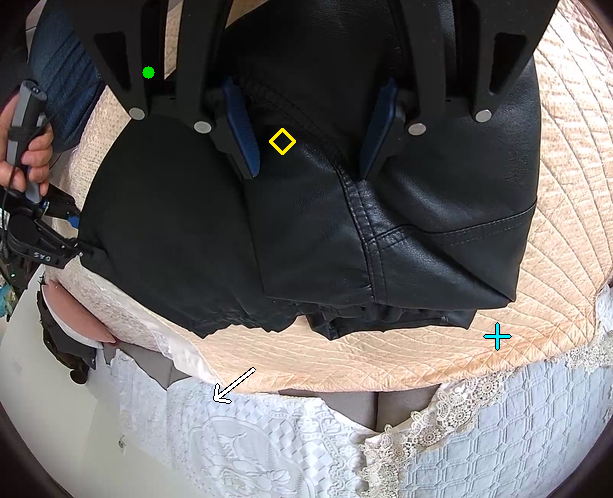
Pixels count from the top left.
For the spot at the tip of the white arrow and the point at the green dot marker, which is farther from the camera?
spot at the tip of the white arrow
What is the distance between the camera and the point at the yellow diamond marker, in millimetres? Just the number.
106
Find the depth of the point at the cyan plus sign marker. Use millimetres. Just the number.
267
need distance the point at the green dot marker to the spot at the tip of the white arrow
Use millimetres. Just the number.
695
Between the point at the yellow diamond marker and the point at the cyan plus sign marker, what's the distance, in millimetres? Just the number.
416
